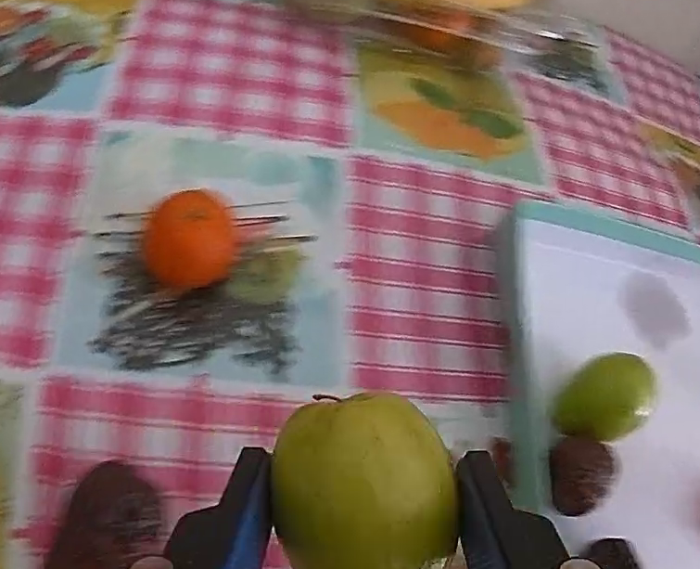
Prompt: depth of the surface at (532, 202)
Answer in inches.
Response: Approximately 10.3 inches.

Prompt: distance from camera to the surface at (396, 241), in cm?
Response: Approximately 26.7 centimeters.

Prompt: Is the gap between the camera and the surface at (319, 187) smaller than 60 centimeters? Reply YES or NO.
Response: YES.

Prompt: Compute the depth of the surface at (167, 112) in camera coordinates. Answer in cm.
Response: Approximately 25.9 centimeters.

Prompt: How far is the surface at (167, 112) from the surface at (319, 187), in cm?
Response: Approximately 8.4 centimeters.

